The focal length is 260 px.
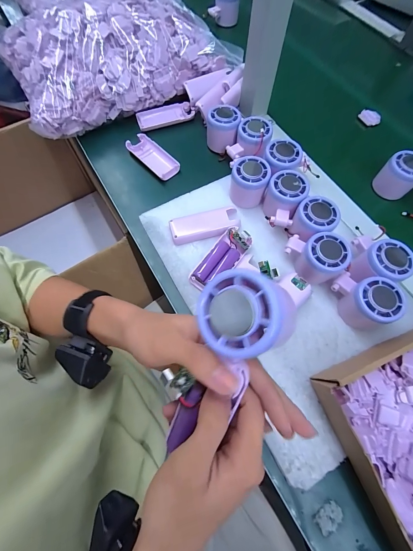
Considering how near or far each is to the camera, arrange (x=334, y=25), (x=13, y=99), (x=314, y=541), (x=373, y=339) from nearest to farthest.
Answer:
(x=314, y=541) < (x=373, y=339) < (x=334, y=25) < (x=13, y=99)

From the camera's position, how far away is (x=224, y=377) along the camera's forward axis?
16.2 centimetres

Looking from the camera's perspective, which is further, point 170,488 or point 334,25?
point 334,25

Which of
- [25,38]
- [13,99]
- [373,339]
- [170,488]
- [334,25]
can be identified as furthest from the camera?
[13,99]

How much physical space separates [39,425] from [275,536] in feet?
1.291

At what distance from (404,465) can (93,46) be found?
0.702 meters

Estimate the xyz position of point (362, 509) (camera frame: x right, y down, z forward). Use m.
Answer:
(0.165, 0.247, 0.272)

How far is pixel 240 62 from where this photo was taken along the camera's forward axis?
48.7 cm

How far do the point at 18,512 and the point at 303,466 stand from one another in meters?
0.264

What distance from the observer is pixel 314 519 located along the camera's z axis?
0.272m

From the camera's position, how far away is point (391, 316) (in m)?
0.292

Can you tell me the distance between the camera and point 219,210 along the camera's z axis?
1.295 feet

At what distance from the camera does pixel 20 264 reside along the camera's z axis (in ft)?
0.999

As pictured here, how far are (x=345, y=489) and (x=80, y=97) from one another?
65.7cm

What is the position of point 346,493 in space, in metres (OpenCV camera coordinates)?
(0.151, 0.235, 0.278)

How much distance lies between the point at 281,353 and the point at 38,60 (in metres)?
0.590

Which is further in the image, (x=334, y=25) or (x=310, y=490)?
(x=334, y=25)

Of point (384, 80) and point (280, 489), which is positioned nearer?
point (280, 489)

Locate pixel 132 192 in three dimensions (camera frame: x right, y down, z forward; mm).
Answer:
(-125, -139, 432)

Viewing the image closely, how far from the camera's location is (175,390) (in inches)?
7.74

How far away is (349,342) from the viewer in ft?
1.093

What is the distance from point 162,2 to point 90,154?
0.963 feet

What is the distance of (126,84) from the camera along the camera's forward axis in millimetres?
448
